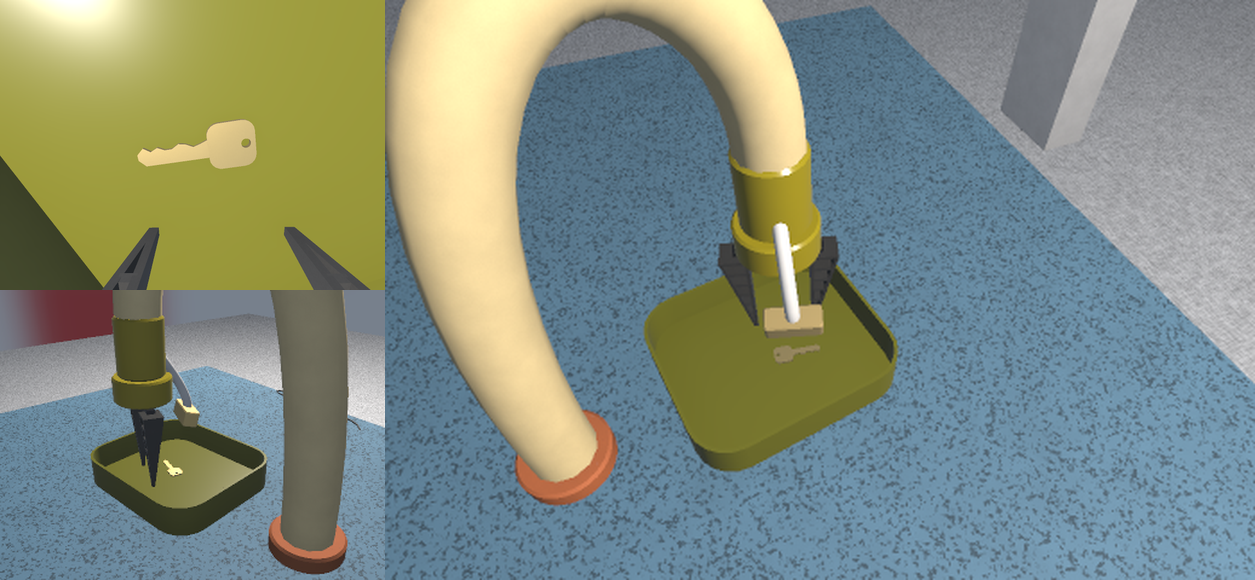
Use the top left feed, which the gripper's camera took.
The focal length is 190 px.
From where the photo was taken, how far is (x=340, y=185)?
0.087 m

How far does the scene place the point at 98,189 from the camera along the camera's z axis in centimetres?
9.1

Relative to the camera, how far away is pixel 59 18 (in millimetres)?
72

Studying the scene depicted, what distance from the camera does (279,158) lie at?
8.4cm

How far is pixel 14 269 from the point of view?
0.075 metres

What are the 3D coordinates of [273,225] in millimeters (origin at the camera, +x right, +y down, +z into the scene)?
(40, 39, 93)

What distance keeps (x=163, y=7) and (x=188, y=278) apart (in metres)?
0.128

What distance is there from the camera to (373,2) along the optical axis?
0.223ft

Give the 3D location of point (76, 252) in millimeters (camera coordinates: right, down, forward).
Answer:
(-62, 57, 101)

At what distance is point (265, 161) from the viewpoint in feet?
0.278

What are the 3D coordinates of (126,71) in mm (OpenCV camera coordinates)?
(-27, -29, 77)

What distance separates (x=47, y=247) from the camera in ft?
0.293

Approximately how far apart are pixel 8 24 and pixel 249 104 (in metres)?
0.099

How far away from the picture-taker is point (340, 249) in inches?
3.77
